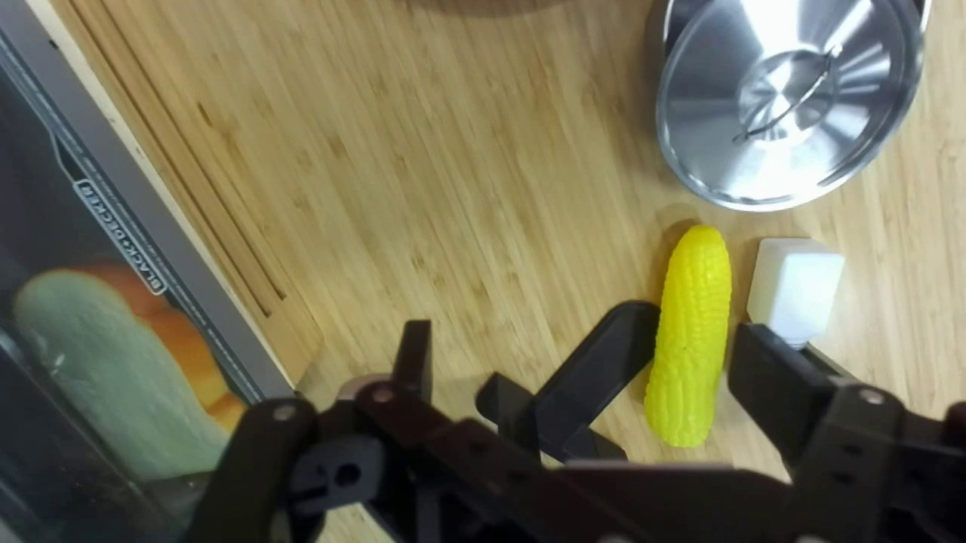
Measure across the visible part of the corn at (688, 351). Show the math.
Real size ≈ 15.3 cm
Edges: (673, 445), (710, 226)
Size in the image = √((710 − 673)² + (445 − 226)²) = 222 px
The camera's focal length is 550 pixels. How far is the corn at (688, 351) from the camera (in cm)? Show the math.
Depth = focal length × real size / size in the image = 550 × 15.3 / 222 = 37.9 cm
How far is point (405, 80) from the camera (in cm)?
33.4
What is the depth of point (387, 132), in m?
0.346
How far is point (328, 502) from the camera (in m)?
0.114
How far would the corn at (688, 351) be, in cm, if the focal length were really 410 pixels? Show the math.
Depth = focal length × real size / size in the image = 410 × 15.3 / 222 = 28.3 cm
